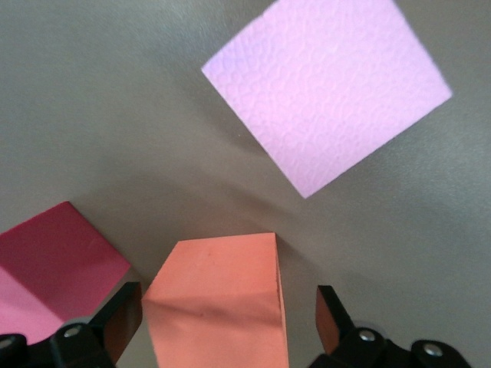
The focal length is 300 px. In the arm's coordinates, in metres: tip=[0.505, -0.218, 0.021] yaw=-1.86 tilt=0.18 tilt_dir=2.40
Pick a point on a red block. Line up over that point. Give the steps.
Red block: pixel (57, 253)
Going straight down, the gripper lands at: (229, 299)
Offset right in the image ≈ -0.094 m
Offset up in the image ≈ 0.027 m
Image right, in the arm's axes = (cos(yaw), sin(yaw)) = (cos(-1.86), sin(-1.86)) = (-0.285, -0.958)
Image up, in the arm's axes = (-sin(yaw), cos(yaw)) = (0.958, -0.285)
Move = offset right × image right + offset up × image up = -0.094 × (-0.285, -0.958) + 0.027 × (0.958, -0.285) = (0.053, 0.082) m
New position = tip + move = (0.505, -0.218) + (0.053, 0.082) = (0.558, -0.136) m
Length of the move = √(0.053² + 0.082²) = 0.098 m
Already lined up (within 0.02 m)? 0.098 ≥ 0.02, so no
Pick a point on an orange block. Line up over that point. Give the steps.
Orange block: pixel (218, 299)
Going straight down, the gripper lands at: (229, 299)
Offset right in the image ≈ 0.000 m
Offset up in the image ≈ 0.022 m
Image right, in the arm's axes = (cos(yaw), sin(yaw)) = (cos(-1.86), sin(-1.86)) = (-0.285, -0.958)
Image up, in the arm's axes = (-sin(yaw), cos(yaw)) = (0.958, -0.285)
Move = offset right × image right + offset up × image up = 0.000 × (-0.285, -0.958) + 0.022 × (0.958, -0.285) = (0.021, -0.006) m
New position = tip + move = (0.505, -0.218) + (0.021, -0.006) = (0.526, -0.224) m
Length of the move = √(0.021² + (-0.006)²) = 0.022 m
Already lined up (within 0.02 m)? 0.022 ≥ 0.02, so no
